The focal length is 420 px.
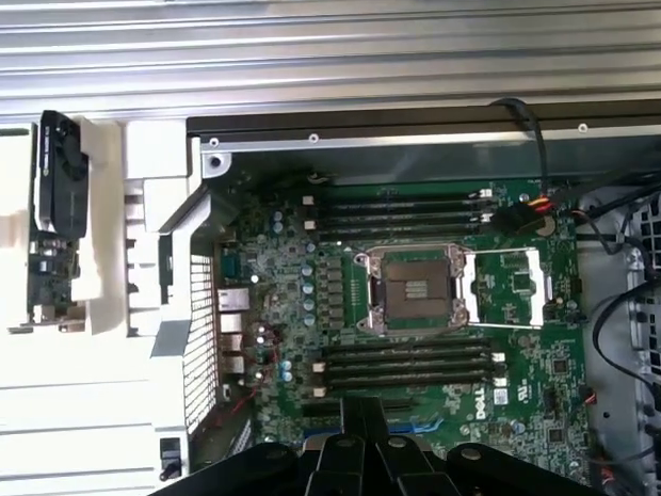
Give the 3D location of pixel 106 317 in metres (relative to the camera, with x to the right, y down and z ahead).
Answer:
(-0.193, 0.060, 0.358)

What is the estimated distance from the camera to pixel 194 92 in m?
0.385

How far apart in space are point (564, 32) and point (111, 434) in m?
0.553

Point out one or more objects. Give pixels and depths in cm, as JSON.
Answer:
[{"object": "motherboard", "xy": [522, 342], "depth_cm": 36.1}]

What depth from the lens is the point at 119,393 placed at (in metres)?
0.369

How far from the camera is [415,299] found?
1.181ft

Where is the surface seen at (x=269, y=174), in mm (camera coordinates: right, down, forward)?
(-45, -54, 310)

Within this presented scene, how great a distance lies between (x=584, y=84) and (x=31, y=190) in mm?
471

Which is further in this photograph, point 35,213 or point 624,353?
point 624,353

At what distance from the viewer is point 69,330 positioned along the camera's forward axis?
0.323 meters

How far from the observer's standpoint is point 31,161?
0.983 feet

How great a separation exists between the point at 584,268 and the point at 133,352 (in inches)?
16.19

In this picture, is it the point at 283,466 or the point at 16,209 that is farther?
the point at 16,209

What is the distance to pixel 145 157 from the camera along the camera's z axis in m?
0.210

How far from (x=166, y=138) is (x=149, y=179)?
0.074 feet

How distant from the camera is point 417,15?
0.393m

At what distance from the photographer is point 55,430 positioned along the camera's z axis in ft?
1.199

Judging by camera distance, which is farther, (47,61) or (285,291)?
(47,61)
